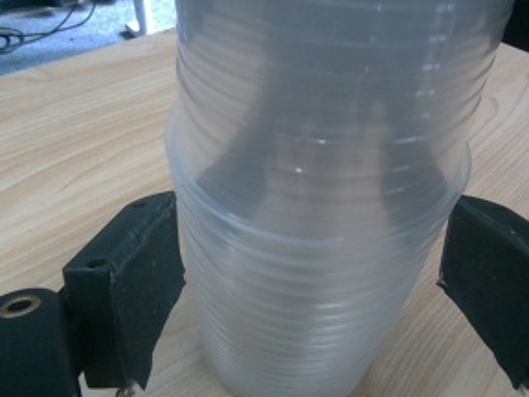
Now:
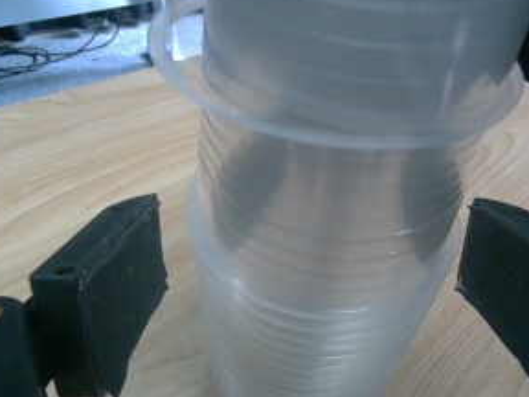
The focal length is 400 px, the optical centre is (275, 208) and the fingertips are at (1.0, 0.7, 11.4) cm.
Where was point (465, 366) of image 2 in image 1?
[453, 330]
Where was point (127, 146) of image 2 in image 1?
[105, 121]
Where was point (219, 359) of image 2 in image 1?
[210, 329]
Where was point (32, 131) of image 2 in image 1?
[3, 109]
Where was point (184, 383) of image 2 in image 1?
[170, 358]
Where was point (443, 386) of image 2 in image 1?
[431, 350]
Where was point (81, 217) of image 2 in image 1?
[59, 197]
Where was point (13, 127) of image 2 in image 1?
out of view
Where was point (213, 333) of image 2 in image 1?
[203, 302]
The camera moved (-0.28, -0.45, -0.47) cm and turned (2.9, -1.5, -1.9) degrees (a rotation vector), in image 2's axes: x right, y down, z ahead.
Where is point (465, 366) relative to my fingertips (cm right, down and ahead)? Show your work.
In image 1: (453, 330)
Lens distortion: small
Corrected for the turn = (453, 330) rotated by (-2.9, 1.5, 1.9) degrees = (464, 360)
Parallax in y = 360 − 366 = -6 px, too small to triangulate
Estimated depth ≈ 17.2 cm
Right of the camera = (x − centre x) × depth / focal length = (465 − 275) × 17.2 / 400 = 8.2 cm
Down from the camera = (y − centre y) × depth / focal length = (366 − 208) × 17.2 / 400 = 6.8 cm
Offset = (right, down, depth) − fingertips = (8.2, 6.8, 17.2) − (1.0, 0.7, 11.4) = (7.2, 6.1, 5.8) cm
If I closed now, would that point be between the fingertips? no
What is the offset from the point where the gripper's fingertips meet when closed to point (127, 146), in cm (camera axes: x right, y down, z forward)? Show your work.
In image 1: (105, 121)
Lens distortion: small
Corrected for the turn = (105, 121) rotated by (-2.9, 1.5, 1.9) degrees = (121, 138)
Parallax in y = 138 − 146 = -8 px, too small to triangulate
Estimated depth ≈ 27.3 cm
Right of the camera = (x − centre x) × depth / focal length = (127 − 275) × 27.3 / 400 = -10.1 cm
Down from the camera = (y − centre y) × depth / focal length = (146 − 208) × 27.3 / 400 = -4.2 cm
Offset = (right, down, depth) − fingertips = (-10.1, -4.2, 27.3) − (1.0, 0.7, 11.4) = (-11.1, -4.9, 15.9) cm
If I closed now, would that point be between the fingertips? no
